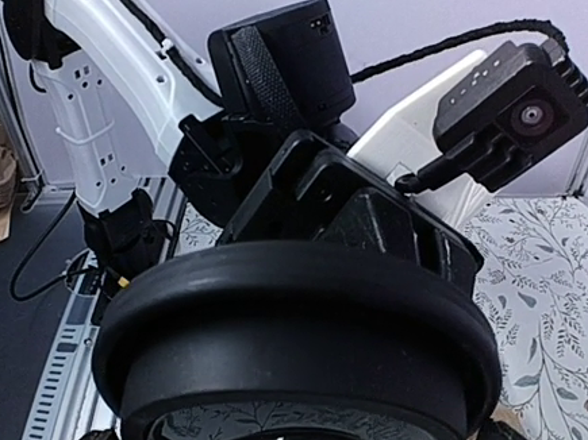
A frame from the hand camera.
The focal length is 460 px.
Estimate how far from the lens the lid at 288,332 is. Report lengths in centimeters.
7 centimeters

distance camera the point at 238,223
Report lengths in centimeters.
17 centimeters

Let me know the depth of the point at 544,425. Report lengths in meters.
0.43 meters

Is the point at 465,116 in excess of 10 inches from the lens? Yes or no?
no

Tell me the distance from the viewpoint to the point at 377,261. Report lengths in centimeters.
8 centimeters

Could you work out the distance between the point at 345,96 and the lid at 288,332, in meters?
0.17 meters

